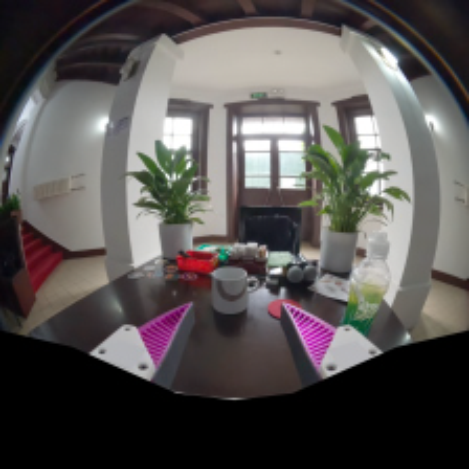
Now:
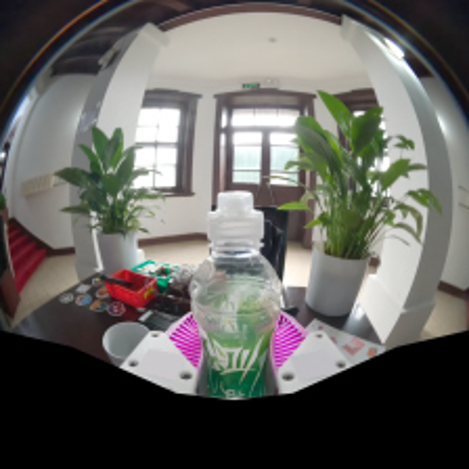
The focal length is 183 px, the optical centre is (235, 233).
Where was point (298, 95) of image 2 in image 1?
[302, 103]
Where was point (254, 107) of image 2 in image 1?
[262, 116]
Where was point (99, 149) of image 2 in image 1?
[160, 157]
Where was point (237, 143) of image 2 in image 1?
[248, 150]
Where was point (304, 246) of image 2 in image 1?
[313, 244]
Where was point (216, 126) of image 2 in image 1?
[228, 134]
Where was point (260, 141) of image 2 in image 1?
[269, 147]
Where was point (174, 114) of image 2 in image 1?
[187, 123]
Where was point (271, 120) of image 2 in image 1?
[278, 127]
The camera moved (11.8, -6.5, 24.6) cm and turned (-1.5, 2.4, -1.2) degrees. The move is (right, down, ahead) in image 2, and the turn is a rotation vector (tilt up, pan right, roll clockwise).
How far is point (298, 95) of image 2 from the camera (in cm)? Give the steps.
In image 1: (302, 103)
Lens distortion: too large to triangulate
Depth by eye ≈ 248.8 cm
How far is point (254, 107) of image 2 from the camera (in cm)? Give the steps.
In image 1: (262, 116)
Lens distortion: too large to triangulate
Depth by eye ≈ 306.5 cm
